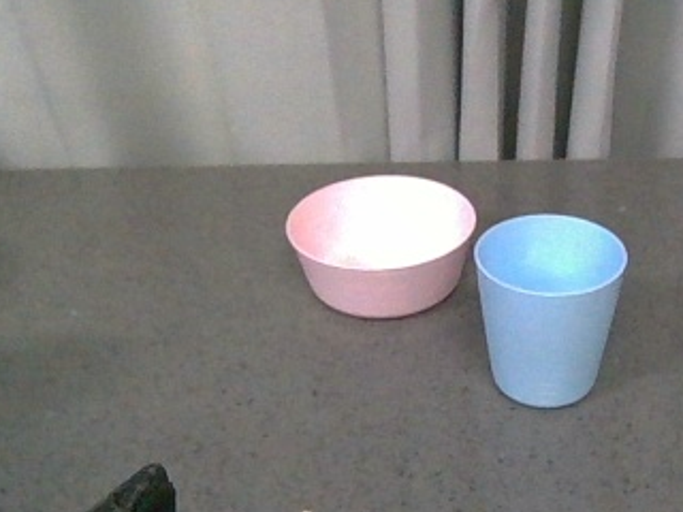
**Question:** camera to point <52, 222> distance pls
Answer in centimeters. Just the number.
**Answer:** 67.7

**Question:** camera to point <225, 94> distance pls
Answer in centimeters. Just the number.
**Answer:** 73.1

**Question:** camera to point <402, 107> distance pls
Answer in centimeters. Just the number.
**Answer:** 70.3

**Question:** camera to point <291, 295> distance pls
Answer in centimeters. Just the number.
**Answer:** 56.2

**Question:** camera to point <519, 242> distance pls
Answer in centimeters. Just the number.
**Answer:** 45.2

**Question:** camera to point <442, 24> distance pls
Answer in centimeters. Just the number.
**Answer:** 66.9

